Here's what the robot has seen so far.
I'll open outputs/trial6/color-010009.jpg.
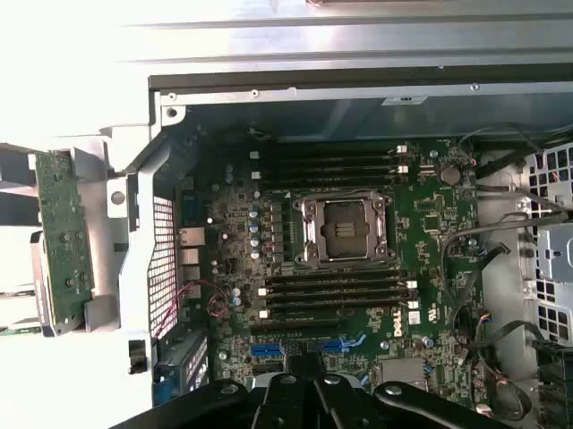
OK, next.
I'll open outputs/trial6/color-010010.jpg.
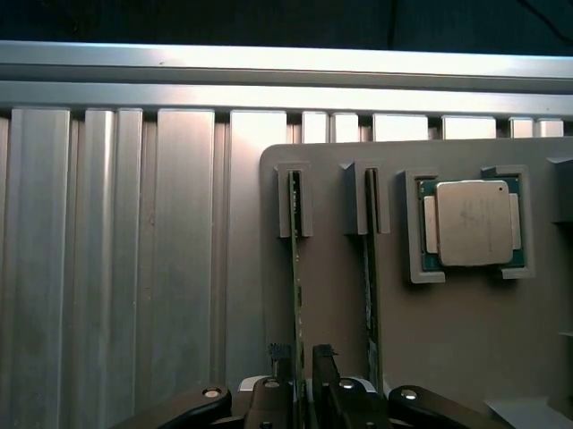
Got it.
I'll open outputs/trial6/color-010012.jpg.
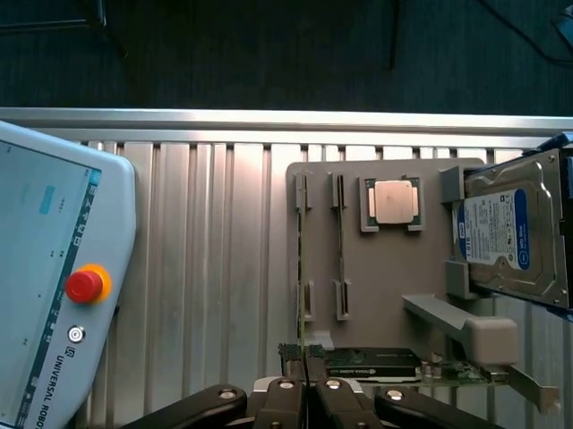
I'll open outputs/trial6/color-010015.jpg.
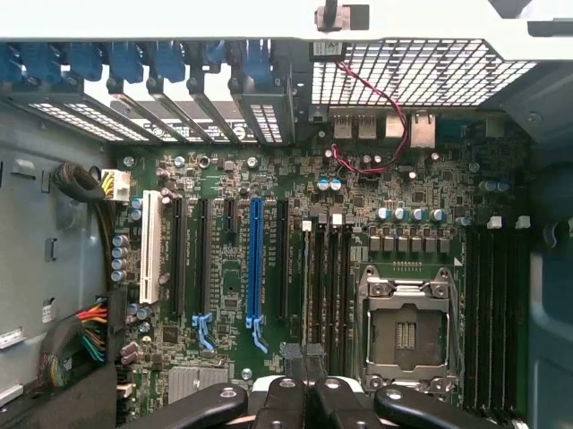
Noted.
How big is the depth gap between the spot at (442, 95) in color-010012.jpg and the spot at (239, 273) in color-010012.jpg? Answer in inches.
34.6
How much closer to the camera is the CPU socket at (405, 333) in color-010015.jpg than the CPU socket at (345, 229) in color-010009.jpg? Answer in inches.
3.6
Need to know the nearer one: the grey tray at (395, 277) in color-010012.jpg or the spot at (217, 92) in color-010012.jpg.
grey tray at (395, 277) in color-010012.jpg
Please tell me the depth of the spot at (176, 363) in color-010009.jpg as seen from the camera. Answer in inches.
9.9
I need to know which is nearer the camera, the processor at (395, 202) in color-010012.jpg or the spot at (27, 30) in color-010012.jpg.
processor at (395, 202) in color-010012.jpg
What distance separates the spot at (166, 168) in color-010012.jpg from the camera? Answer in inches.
14.9
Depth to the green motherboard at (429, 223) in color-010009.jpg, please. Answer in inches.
14.4
